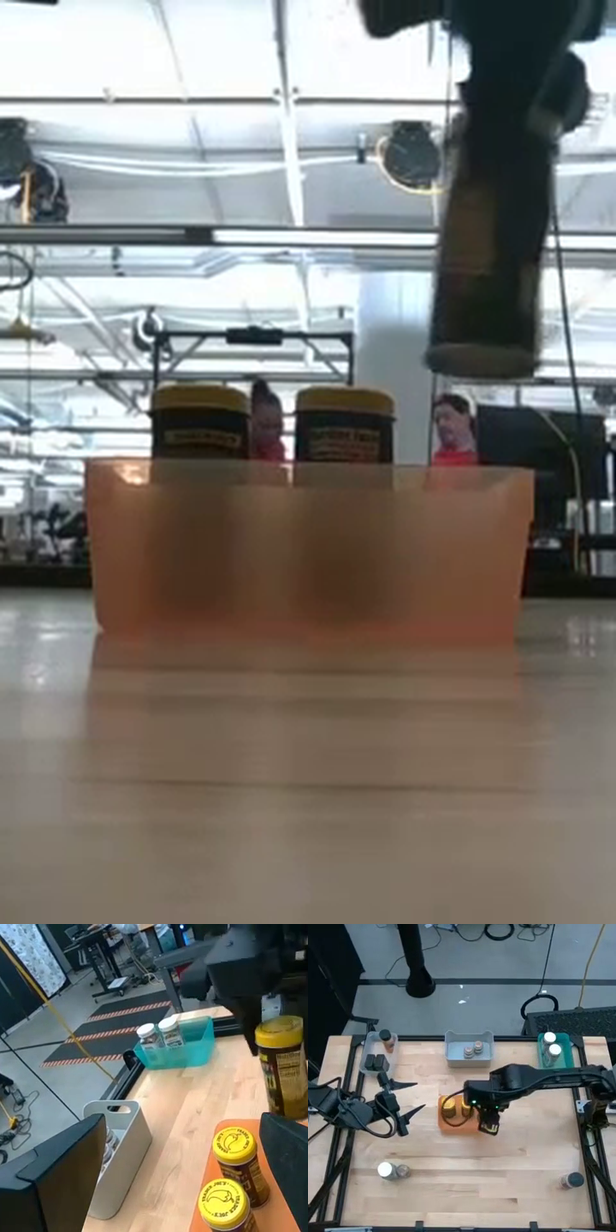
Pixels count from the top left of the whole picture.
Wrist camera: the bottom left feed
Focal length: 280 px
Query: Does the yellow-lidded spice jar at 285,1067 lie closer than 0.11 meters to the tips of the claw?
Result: nope
